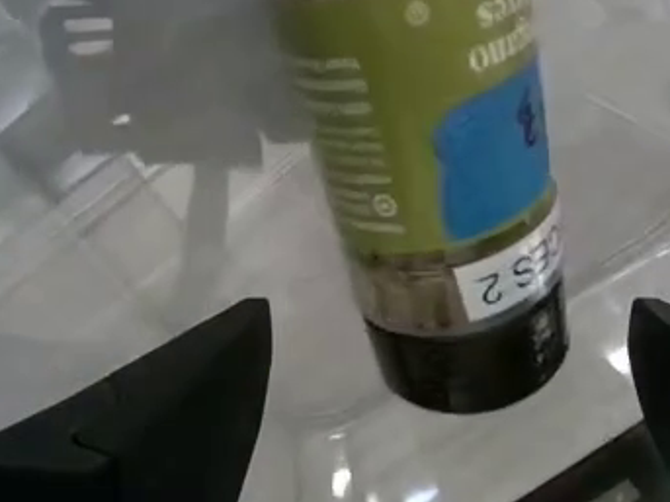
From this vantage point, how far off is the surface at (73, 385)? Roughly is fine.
It's 7 inches away.

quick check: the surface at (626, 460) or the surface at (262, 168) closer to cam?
Closer: the surface at (262, 168)

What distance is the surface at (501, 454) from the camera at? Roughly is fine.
Around 8 inches.

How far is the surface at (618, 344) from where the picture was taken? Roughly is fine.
Somewhere near 8 inches.

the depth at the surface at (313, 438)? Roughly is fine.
About 8 inches.

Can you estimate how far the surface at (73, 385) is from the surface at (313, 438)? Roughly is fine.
That's roughly 3 inches.

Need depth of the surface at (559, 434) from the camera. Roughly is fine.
Somewhere near 8 inches.

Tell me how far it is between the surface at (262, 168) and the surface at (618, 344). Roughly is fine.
It's about 5 inches.

